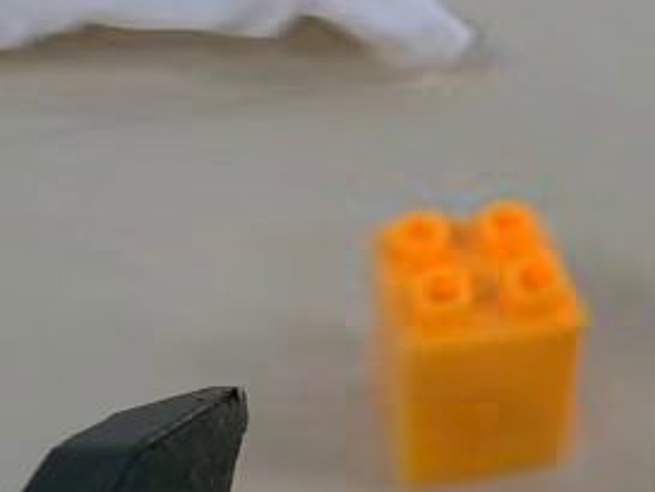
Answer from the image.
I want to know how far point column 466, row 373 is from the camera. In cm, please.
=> 15.9 centimeters
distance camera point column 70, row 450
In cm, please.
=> 7.8 centimeters
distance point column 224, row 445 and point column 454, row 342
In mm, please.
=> 63 millimeters
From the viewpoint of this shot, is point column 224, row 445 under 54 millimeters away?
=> no
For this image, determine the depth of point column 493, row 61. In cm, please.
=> 28.8 centimeters
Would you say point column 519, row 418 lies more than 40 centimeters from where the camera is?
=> no
